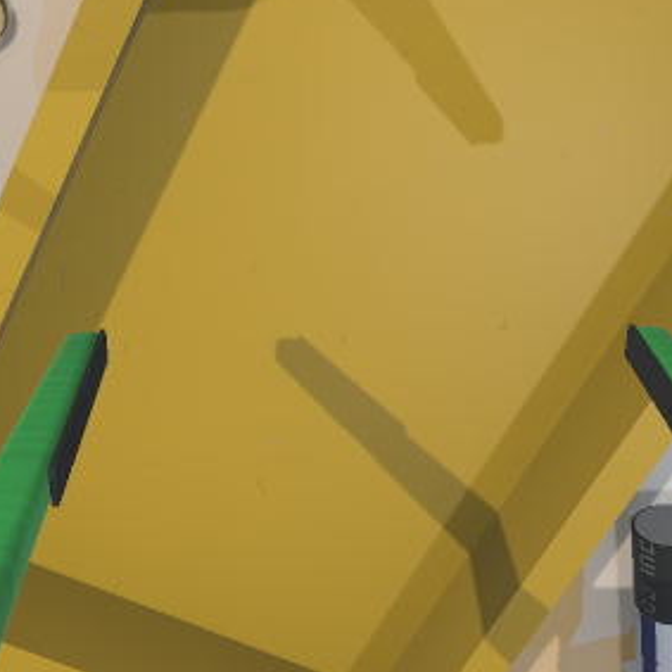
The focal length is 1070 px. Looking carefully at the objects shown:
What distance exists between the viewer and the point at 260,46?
0.179 meters

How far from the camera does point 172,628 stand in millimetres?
229

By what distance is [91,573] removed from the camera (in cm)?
22.6

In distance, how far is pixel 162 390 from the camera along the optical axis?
20.8 centimetres

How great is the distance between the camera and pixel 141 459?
21.5 cm

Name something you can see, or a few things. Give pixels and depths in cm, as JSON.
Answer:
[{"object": "tray", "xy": [390, 205], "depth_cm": 19.3}, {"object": "battery", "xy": [670, 618], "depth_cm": 22.3}]

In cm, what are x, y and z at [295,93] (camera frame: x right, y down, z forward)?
(-0.7, -4.2, 18.3)

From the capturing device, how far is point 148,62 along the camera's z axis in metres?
0.180

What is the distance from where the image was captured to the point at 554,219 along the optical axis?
0.195 metres

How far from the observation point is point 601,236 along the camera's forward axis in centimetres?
19.7
